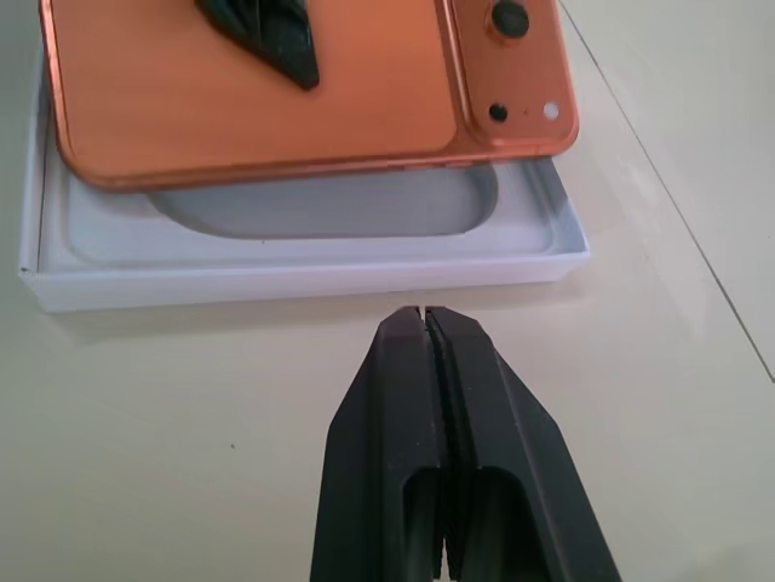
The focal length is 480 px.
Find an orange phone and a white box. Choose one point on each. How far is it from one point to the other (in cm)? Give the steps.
Orange phone: at (431, 81), depth ~ 18.3 cm
White box: at (488, 224), depth ~ 20.5 cm
Offset across the image ~ 5.9 cm
Depth offset = 20.5 - 18.3 = 2.2 cm
Straight-line distance = sqrt(offset across the image**2 + depth offset**2) = sqrt(5.9**2 + 2.2**2) = 6.3 cm
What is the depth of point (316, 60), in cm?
16.7
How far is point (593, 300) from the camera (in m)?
0.209
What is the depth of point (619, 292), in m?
0.218
